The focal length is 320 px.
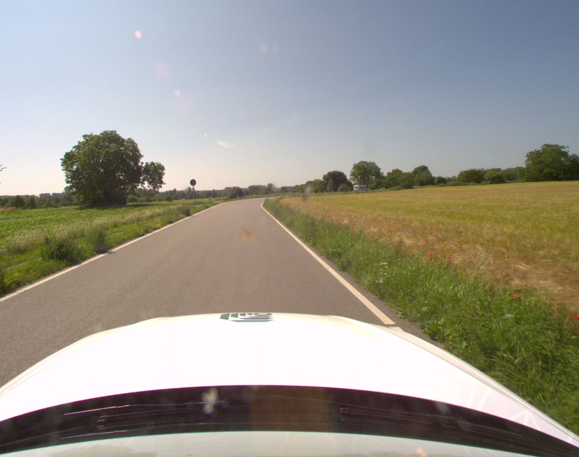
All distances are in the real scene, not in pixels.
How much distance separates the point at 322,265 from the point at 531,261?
3.34 metres

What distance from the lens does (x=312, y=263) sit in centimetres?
715

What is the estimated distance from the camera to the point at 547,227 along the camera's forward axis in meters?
11.5

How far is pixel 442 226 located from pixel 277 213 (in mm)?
10043

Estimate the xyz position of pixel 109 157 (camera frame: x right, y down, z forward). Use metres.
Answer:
(-31.35, -11.96, 50.42)

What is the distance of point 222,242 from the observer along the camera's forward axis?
10.0 meters

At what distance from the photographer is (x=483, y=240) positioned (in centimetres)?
780

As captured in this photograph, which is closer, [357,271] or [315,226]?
[357,271]

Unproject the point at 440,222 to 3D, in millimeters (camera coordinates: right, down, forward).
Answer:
(5236, -260, 12356)

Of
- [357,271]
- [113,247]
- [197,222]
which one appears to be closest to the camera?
[357,271]

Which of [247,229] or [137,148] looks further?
[137,148]

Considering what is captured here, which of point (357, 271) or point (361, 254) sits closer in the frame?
point (357, 271)

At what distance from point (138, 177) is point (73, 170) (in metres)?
11.3

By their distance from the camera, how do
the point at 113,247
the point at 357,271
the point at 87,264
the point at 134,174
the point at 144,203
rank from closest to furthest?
the point at 357,271 → the point at 87,264 → the point at 113,247 → the point at 144,203 → the point at 134,174

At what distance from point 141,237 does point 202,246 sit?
3.25 m

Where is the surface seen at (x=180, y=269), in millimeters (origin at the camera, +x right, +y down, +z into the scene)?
(-2261, 835, 6380)

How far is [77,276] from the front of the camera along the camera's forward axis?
5.68 meters

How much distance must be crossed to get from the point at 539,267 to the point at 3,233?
29.0 meters

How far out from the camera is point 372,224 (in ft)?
36.9

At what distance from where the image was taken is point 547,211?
1586 centimetres

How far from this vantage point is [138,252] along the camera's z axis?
8.02 m

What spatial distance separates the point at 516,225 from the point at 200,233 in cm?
1110

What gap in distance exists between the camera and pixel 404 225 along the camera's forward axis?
10640 millimetres
